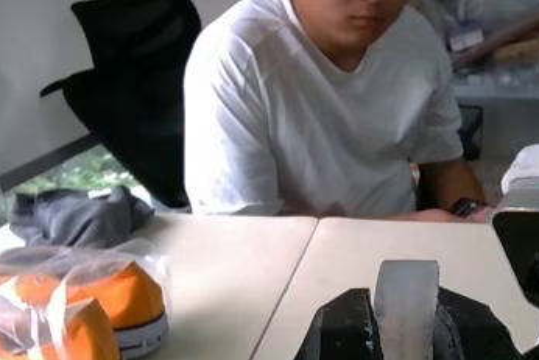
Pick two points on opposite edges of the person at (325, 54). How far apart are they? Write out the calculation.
True span ~ 40.6 cm
Opposite edges: (192, 54), (446, 54)
Apparent span = 446 - 192 = 254 px
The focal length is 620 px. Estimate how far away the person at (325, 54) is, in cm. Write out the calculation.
Depth = focal length * true span / apparent span = 620 * 40.6 / 254 = 99.1 cm
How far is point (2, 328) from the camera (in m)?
0.437
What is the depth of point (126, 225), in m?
0.692
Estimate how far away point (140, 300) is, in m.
0.483
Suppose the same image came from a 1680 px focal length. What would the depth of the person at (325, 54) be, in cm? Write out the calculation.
Depth = focal length * true span / apparent span = 1680 * 40.6 / 254 = 268.5 cm
